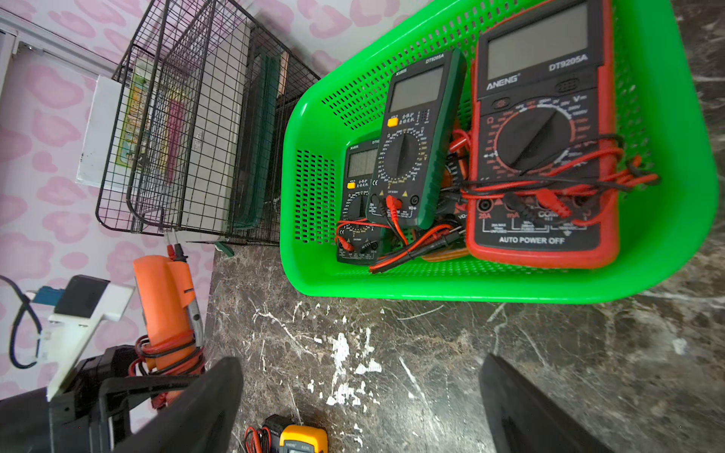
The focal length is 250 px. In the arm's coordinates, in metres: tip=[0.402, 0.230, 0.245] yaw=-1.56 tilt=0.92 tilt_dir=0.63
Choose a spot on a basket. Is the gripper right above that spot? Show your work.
Basket: at (650, 134)
Going straight down, the gripper lands at: (491, 321)
Error right in the image ≈ 0.120 m
Error up in the image ≈ 0.116 m
Image right, in the arm's axes = (cos(yaw), sin(yaw)) = (cos(-1.56), sin(-1.56)) = (0.011, -1.000)
Image up, in the arm's axes = (-sin(yaw), cos(yaw)) = (1.000, 0.011)
Move = error right × image right + error up × image up = 0.120 × (0.011, -1.000) + 0.116 × (1.000, 0.011) = (0.117, -0.119) m
Goal = tip + move = (0.402, 0.230) + (0.117, -0.119) = (0.519, 0.111) m
Distance to move = √(0.117² + (-0.119)²) = 0.167 m
Lined up (within 0.02 m)? 0.167 ≥ 0.02, so no
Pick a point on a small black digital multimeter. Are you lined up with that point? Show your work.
Small black digital multimeter: at (368, 238)
Going straight down, the gripper lands at: (491, 321)
Error right in the image ≈ -0.128 m
Error up in the image ≈ 0.092 m
Image right, in the arm's axes = (cos(yaw), sin(yaw)) = (cos(-1.56), sin(-1.56)) = (0.011, -1.000)
Image up, in the arm's axes = (-sin(yaw), cos(yaw)) = (1.000, 0.011)
Move = error right × image right + error up × image up = -0.128 × (0.011, -1.000) + 0.092 × (1.000, 0.011) = (0.091, 0.129) m
Goal = tip + move = (0.402, 0.230) + (0.091, 0.129) = (0.493, 0.359) m
Distance to move = √(0.091² + 0.129²) = 0.158 m
Lined up (within 0.02 m)? 0.158 ≥ 0.02, so no
